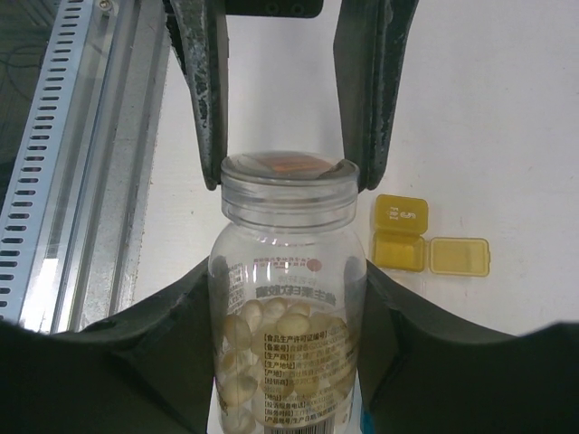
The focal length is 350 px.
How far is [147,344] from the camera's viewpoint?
0.065 metres

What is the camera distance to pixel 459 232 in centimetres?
29.1

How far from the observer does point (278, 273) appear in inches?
3.67

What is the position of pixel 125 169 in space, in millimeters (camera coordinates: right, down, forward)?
(-150, -45, 317)

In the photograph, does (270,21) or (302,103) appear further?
(270,21)

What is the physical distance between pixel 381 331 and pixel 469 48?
356 millimetres

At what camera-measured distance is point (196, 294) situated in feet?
0.331

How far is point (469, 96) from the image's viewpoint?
1.083 feet

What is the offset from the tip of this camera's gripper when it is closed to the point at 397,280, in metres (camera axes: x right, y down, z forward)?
(0.086, 0.031, 0.130)

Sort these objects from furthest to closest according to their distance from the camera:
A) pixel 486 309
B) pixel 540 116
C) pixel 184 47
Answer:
pixel 540 116 → pixel 486 309 → pixel 184 47

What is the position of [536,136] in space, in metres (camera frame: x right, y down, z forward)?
(0.223, -0.075, 0.316)

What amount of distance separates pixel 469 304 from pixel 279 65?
27.3 centimetres

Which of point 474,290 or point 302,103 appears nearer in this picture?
point 474,290

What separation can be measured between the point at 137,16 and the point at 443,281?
0.400 metres

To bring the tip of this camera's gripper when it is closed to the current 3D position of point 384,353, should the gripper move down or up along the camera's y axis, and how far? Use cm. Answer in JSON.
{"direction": "down", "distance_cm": 1.7}

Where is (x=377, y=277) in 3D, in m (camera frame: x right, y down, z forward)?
(0.028, 0.019, 0.114)

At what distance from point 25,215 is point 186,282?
283 millimetres

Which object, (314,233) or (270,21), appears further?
(270,21)

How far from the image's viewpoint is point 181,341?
86mm

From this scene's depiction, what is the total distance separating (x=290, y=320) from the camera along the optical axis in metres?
0.095

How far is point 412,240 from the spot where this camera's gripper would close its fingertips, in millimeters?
155

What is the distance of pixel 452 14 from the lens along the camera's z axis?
36.0 centimetres

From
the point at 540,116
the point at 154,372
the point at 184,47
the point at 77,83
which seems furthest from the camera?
the point at 77,83

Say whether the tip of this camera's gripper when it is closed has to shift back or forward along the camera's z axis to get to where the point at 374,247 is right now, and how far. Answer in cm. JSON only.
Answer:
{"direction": "forward", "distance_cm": 12.0}

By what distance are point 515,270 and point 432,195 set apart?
0.287ft

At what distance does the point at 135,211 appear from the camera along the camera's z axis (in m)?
0.304

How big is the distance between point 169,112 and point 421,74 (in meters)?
0.243
